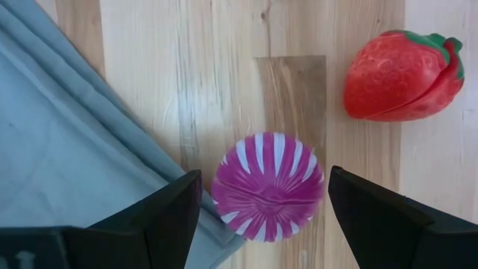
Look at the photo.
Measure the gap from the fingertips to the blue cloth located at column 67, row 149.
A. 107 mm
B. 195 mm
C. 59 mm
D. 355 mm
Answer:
A.
